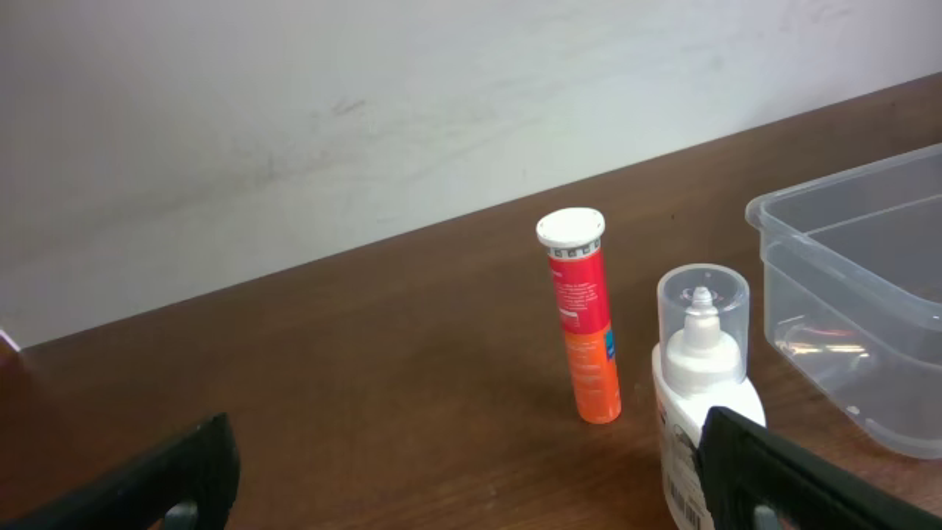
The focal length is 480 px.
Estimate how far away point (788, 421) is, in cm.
26.8
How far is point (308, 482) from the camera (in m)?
0.321
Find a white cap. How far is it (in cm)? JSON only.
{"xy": [570, 227], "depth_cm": 24.0}
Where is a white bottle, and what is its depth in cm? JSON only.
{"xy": [701, 382], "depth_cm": 18.0}
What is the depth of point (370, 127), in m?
0.566
